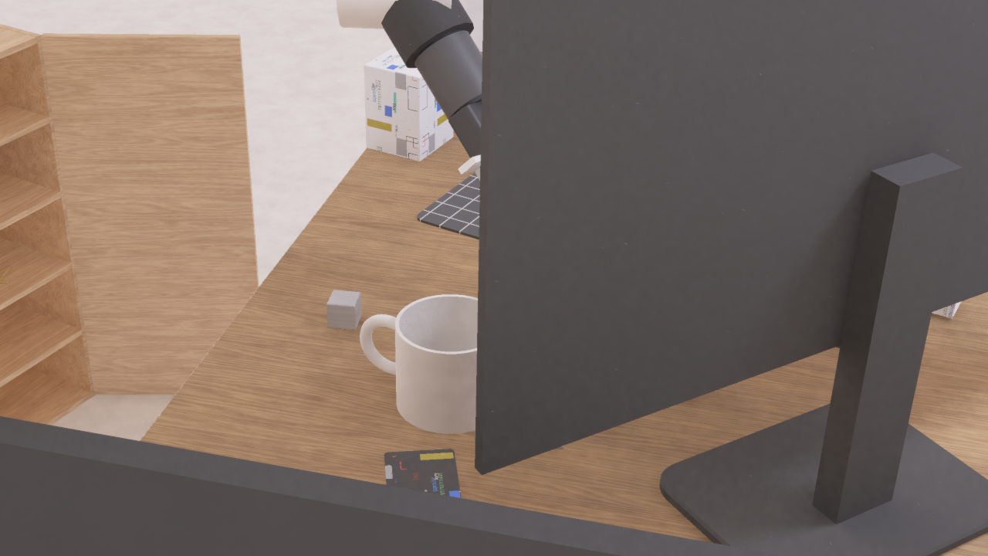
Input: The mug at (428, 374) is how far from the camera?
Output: About 1.068 meters
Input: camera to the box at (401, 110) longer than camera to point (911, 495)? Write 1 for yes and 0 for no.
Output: 1
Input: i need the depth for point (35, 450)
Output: About 0.694 meters
